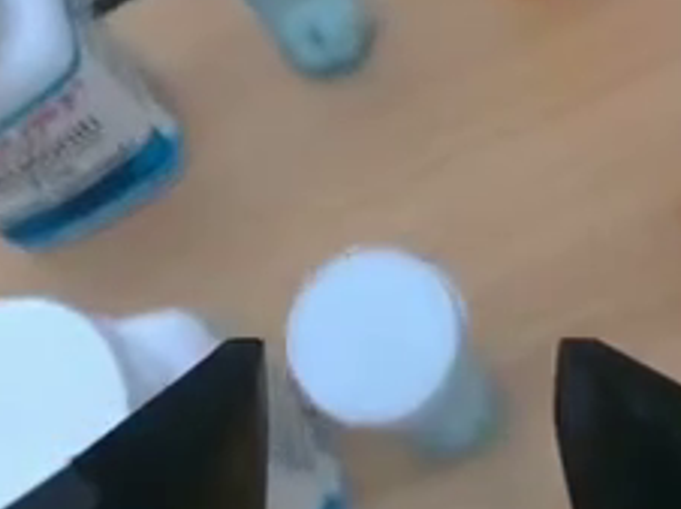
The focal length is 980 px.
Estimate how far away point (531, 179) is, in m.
0.206
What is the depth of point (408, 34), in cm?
22.6
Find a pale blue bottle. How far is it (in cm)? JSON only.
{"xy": [384, 353], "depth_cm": 14.5}
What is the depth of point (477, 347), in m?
0.198
